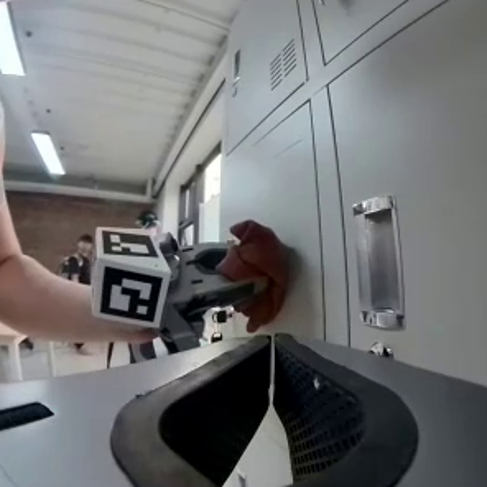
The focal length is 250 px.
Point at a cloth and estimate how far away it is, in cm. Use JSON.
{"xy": [257, 255], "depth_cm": 26.0}
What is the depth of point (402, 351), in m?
0.16
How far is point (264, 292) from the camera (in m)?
0.28
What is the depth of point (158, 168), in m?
3.74
